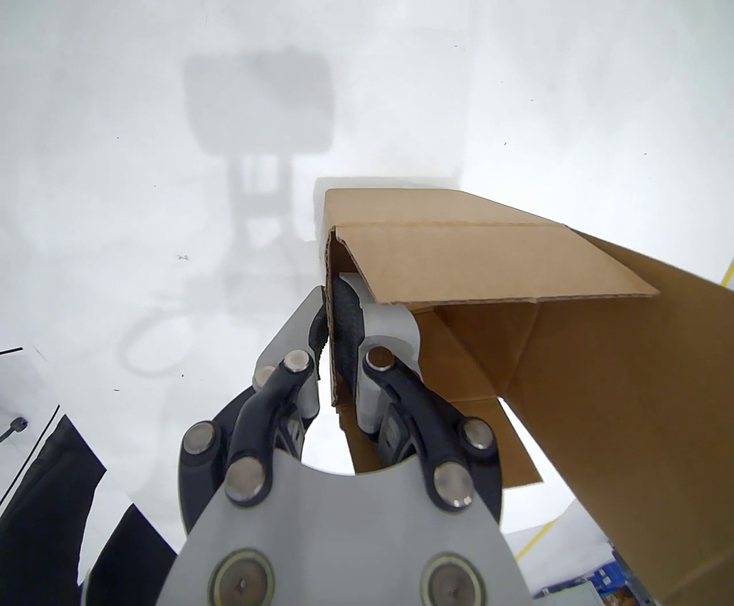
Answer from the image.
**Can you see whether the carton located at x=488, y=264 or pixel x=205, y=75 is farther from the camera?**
Probably pixel x=205, y=75.

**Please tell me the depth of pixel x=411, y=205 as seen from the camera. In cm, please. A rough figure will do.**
Somewhere near 11 centimetres.

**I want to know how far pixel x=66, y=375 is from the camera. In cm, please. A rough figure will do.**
I'd estimate 19 centimetres.

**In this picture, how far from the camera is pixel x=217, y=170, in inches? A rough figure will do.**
Approximately 6 inches.

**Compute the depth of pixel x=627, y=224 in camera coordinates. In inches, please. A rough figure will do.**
Looks like 7 inches.

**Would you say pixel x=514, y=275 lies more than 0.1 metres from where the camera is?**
no

